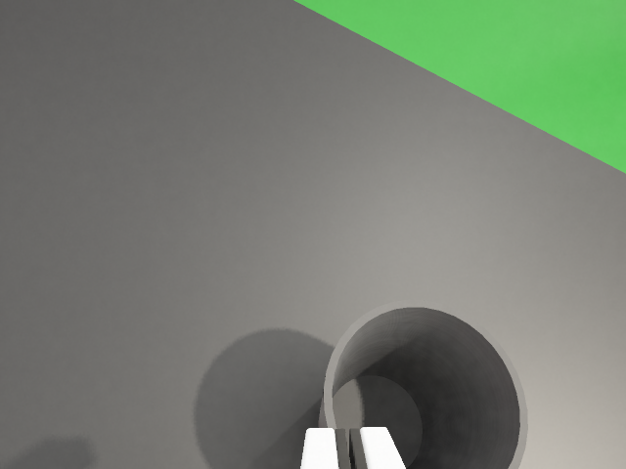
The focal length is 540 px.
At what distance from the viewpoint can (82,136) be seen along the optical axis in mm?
303

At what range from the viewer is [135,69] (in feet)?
1.082

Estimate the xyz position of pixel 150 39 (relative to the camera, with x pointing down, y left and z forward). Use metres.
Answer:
(-0.124, 0.104, 0.342)

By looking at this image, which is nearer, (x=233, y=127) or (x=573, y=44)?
(x=233, y=127)

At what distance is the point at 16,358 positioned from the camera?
0.246 metres

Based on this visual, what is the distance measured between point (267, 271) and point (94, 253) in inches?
3.49

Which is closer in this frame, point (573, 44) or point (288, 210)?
point (288, 210)

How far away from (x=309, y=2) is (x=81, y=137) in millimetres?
1198

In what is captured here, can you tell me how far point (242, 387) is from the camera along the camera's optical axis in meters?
0.257

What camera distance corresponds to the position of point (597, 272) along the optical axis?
0.319m

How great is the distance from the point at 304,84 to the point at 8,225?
0.625 ft

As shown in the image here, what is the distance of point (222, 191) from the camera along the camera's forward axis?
0.991ft

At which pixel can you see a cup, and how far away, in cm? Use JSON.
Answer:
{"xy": [427, 388], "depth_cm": 25.0}

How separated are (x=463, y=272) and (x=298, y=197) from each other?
0.103 metres

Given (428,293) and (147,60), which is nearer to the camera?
(428,293)

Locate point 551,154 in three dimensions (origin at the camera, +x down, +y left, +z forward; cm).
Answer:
(-5.3, -15.7, 35.5)

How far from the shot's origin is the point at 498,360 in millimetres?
205

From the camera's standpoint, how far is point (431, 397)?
0.819ft
